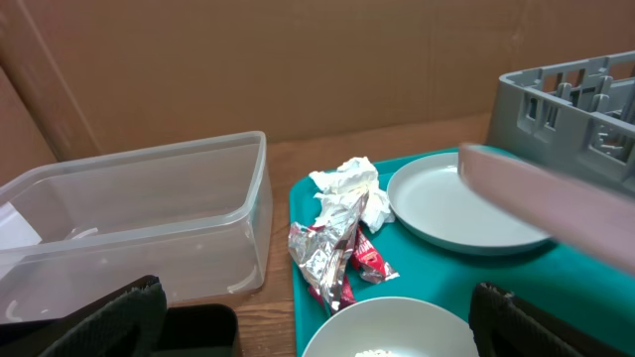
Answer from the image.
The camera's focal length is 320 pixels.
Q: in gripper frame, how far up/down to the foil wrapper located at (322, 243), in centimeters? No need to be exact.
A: Move 11 cm down.
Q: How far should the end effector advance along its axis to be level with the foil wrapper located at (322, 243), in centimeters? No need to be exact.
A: 16 cm from the fingertips.
